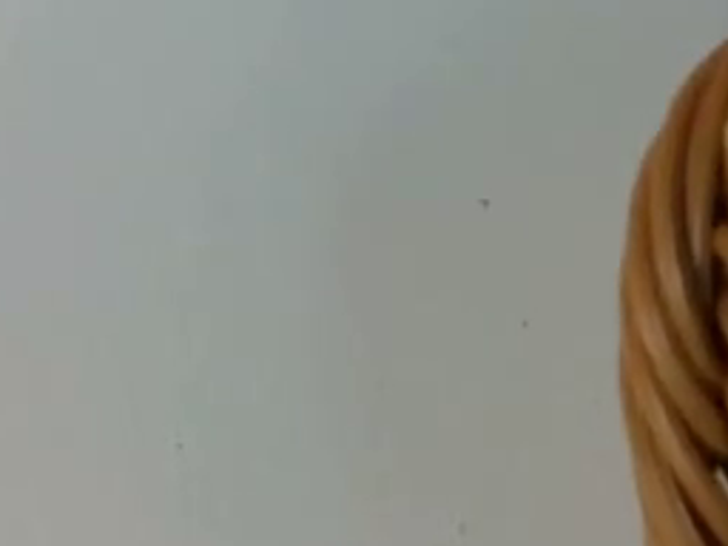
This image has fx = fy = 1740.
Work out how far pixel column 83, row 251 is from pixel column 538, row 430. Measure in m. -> 0.06 m.
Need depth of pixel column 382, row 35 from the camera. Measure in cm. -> 22 cm.
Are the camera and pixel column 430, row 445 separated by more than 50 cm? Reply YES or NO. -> NO.
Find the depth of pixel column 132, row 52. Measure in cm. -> 22 cm.
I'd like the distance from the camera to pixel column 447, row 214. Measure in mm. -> 215 mm.
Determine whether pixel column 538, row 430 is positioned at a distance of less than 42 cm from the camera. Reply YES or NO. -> YES.
